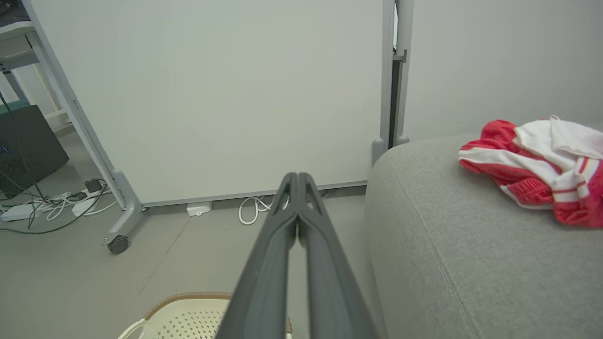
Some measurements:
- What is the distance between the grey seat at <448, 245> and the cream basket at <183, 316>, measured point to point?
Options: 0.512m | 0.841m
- 0.512m
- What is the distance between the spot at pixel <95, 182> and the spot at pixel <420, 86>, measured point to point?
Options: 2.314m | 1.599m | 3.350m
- 1.599m
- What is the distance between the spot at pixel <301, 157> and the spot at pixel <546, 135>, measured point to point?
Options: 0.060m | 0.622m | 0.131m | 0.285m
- 0.622m
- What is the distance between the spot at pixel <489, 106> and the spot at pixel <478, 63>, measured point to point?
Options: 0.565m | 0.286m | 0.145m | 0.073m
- 0.145m
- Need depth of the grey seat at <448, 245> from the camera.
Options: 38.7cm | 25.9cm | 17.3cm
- 25.9cm
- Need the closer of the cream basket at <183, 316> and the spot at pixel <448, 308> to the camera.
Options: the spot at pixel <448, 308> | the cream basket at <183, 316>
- the spot at pixel <448, 308>
